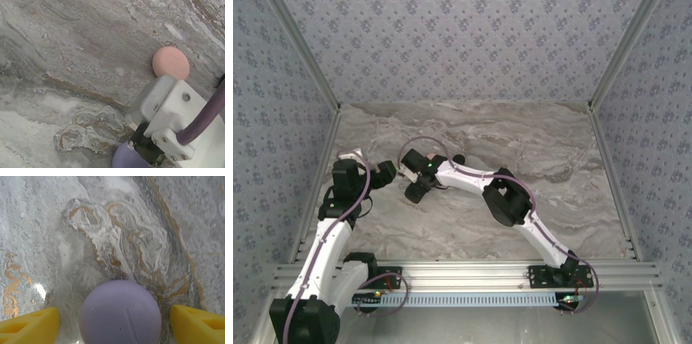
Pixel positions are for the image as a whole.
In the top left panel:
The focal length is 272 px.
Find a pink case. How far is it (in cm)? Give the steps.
Position in the image: (170, 62)
Edges: (152, 60), (189, 64)
Size in the image = √((189 - 152)² + (64 - 60)²) = 37 px
True size ≈ 4.8 cm
Distance from the camera = focal length · true size / size in the image = 272 · 4.8 / 37 = 35.3 cm
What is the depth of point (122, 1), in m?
0.366
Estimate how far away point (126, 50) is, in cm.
33.4
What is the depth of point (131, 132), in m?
0.291
